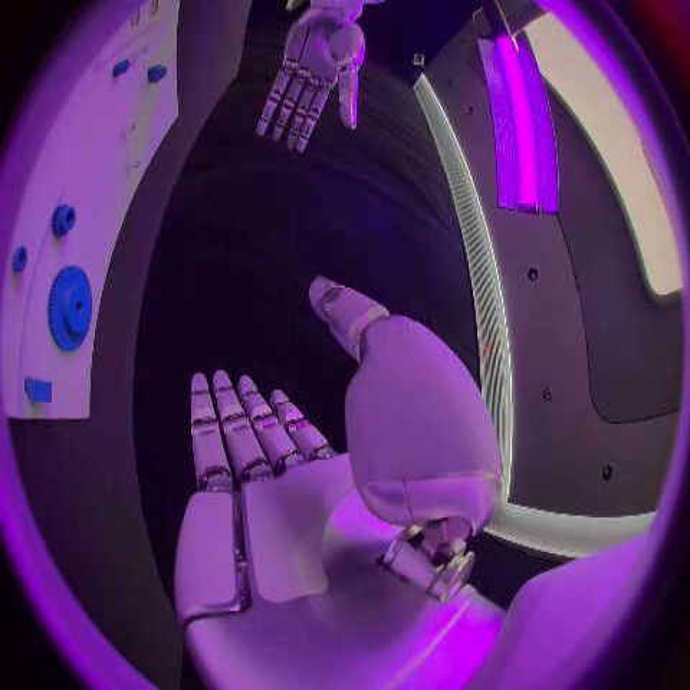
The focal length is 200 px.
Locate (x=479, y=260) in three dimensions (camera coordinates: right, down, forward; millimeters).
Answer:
(1001, -488, 1141)

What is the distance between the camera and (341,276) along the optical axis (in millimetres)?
735

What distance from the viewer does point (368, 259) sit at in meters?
0.793

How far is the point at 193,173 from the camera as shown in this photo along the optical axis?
515 mm

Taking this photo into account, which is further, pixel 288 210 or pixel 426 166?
pixel 426 166

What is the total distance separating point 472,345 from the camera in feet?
3.457

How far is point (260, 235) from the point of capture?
24.41 inches

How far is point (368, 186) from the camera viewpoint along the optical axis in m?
0.830

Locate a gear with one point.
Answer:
[68, 306]

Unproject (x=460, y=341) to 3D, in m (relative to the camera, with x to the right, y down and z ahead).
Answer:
(0.706, -0.020, 1.015)

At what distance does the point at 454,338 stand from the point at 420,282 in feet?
1.122

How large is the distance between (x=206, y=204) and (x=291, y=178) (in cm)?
34.5

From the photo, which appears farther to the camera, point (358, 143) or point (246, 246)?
point (358, 143)

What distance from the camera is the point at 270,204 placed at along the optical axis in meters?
0.639

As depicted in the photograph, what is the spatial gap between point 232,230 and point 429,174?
4.157ft

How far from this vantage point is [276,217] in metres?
0.647

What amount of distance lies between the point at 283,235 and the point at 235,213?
197 mm
